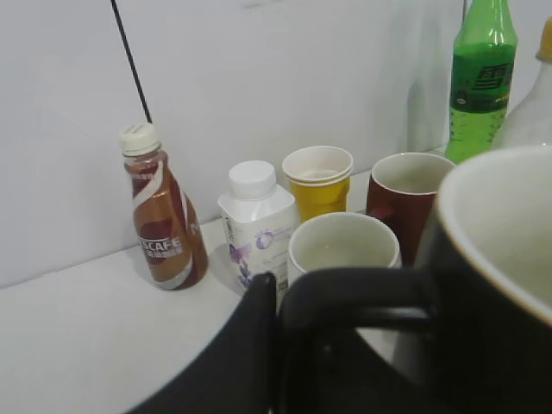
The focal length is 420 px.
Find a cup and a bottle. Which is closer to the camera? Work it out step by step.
Cup: pixel (316, 172), depth ~ 45.0 cm
Bottle: pixel (166, 219), depth ~ 37.6 cm
Depths: 37.6 < 45.0
Closer to the camera: bottle
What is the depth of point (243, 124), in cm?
48.4
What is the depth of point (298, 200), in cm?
43.0
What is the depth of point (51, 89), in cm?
39.2
